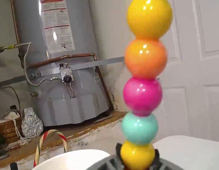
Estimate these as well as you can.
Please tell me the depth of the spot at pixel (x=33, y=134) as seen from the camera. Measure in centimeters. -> Estimated at 144.4 centimeters.
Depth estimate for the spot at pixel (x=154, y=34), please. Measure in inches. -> The depth is 3.0 inches.
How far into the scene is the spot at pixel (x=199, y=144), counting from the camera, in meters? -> About 0.448 meters from the camera.
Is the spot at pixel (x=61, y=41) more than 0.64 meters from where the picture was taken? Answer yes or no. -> yes
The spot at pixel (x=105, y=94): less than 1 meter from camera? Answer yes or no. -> no
